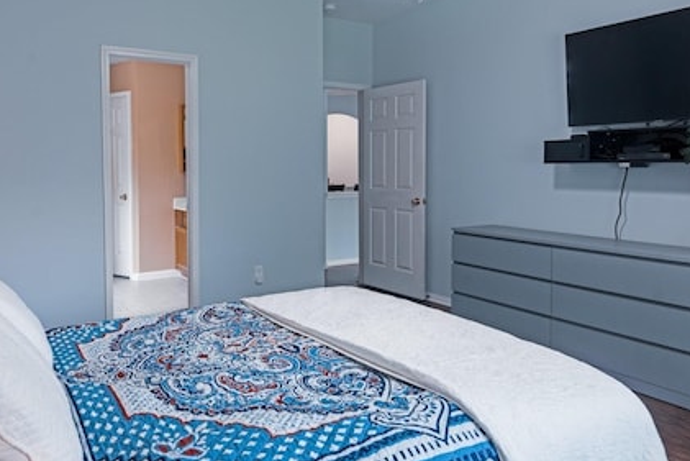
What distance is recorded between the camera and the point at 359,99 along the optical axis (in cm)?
565

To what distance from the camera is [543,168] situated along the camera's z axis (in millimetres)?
4240

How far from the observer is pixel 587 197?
3.99 meters

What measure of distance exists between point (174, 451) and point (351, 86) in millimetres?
4712

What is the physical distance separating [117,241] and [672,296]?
5090 millimetres

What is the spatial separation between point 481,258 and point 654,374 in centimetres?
124

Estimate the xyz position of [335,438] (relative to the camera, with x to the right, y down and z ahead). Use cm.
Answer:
(-3, 49, 134)

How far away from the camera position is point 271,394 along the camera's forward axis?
1.57 meters

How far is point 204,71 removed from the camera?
157 inches

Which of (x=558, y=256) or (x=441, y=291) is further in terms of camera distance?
(x=441, y=291)

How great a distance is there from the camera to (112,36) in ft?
11.7

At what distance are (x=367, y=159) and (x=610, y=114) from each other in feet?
7.98

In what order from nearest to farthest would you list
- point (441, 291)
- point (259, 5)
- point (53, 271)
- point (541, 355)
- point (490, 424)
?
point (490, 424) < point (541, 355) < point (53, 271) < point (259, 5) < point (441, 291)

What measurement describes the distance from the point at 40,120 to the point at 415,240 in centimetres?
333

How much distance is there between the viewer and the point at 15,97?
3.22 metres

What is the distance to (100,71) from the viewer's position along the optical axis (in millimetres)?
3540

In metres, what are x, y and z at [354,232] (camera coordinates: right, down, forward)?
(0.10, 0.01, 7.40)

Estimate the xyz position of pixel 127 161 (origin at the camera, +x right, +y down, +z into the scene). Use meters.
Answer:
(-2.44, -0.77, 5.77)

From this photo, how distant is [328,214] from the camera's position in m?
7.09

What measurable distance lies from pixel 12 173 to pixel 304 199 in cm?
229

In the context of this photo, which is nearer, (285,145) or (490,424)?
(490,424)

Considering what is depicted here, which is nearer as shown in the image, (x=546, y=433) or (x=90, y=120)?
(x=546, y=433)

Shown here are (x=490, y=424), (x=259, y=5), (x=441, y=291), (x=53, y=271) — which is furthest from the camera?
(x=441, y=291)
